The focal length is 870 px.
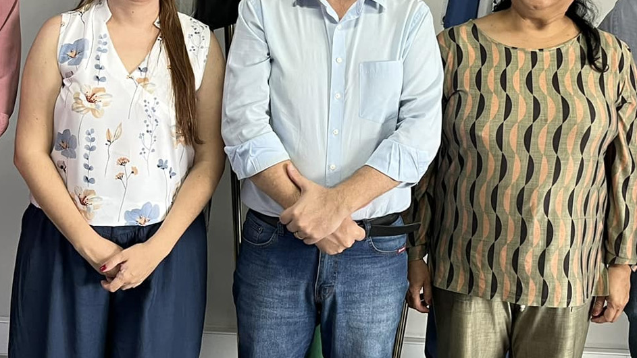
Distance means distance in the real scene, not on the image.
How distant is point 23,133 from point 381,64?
0.86 m

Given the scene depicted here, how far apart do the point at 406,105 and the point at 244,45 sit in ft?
1.36

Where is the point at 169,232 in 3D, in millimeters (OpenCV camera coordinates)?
(-350, 126, 2057)

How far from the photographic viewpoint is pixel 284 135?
206 cm

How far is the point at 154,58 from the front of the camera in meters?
2.07

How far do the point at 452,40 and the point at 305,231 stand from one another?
24.5 inches

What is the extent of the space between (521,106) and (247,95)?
641 mm

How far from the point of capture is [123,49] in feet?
6.78

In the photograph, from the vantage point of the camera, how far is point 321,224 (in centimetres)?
196

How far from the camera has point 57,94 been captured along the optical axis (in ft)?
6.77

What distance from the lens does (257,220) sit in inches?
83.4

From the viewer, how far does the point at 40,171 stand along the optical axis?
203 cm

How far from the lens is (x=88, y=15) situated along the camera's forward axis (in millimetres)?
2088

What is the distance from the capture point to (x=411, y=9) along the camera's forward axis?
2.08m

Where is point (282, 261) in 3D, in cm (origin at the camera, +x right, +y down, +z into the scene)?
(-9, 19, 208)

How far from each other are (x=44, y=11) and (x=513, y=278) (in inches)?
73.1

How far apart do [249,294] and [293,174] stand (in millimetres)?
328

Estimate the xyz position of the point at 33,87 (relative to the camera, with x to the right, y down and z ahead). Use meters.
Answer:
(-0.67, -0.22, 2.06)
